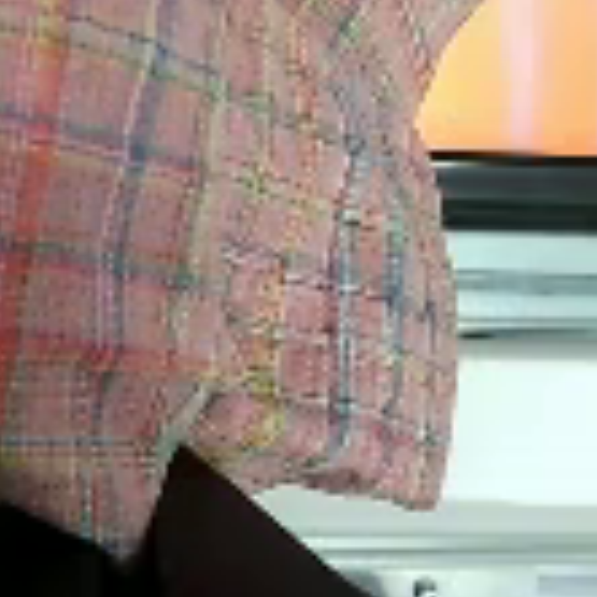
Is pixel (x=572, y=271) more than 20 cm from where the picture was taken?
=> yep
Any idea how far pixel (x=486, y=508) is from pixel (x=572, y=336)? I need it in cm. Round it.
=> approx 7 cm
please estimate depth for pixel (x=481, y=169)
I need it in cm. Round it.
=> I'd estimate 43 cm.
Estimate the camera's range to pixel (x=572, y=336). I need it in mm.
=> The depth is 455 mm.
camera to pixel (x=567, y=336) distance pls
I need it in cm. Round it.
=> It's roughly 45 cm from the lens.
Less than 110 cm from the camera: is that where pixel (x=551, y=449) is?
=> yep
